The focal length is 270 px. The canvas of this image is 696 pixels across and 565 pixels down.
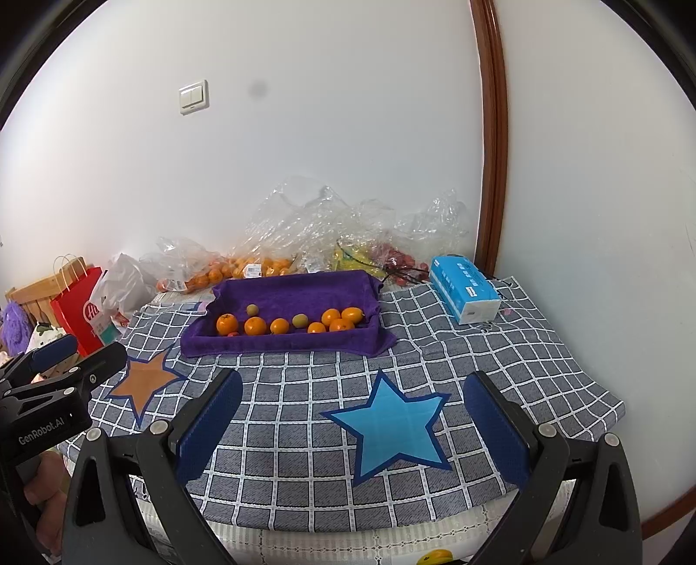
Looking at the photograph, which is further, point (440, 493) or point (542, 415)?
point (542, 415)

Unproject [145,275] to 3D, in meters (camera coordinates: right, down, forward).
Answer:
(-0.667, -0.066, 0.667)

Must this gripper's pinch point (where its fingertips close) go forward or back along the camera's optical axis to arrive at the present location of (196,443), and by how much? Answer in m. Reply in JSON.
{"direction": "back", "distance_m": 0.065}

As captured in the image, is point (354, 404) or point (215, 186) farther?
point (215, 186)

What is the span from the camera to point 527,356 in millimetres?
370

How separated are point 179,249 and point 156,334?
0.199 meters

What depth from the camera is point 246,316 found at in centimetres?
51.6

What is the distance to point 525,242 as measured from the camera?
567 millimetres

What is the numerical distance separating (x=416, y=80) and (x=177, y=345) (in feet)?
2.694

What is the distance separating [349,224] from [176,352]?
17.65 inches

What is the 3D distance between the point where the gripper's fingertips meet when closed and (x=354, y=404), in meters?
0.240

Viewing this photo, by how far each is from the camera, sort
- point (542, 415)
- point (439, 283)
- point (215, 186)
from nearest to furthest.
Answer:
point (542, 415)
point (439, 283)
point (215, 186)

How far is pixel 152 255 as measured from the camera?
48.3 cm

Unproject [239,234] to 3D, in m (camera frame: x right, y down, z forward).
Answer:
(-0.312, -0.169, 0.678)

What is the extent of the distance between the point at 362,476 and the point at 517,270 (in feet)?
2.031

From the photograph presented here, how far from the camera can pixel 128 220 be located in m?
0.606

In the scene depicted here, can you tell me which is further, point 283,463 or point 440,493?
point 283,463

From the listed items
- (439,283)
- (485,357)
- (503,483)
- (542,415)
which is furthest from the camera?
(439,283)

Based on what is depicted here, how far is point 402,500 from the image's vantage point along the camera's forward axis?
226mm

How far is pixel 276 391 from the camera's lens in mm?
363

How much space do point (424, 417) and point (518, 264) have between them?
1.685 ft

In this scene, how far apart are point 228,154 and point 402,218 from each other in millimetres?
495

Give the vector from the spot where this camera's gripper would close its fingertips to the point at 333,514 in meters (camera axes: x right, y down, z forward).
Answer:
(-0.022, 0.196, 0.085)

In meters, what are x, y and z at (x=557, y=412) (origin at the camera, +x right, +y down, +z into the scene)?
(0.295, 0.169, 0.275)

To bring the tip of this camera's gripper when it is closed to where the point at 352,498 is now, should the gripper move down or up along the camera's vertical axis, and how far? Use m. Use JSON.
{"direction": "down", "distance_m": 0.185}

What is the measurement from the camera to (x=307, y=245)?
639 millimetres

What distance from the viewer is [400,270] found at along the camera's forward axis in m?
0.605
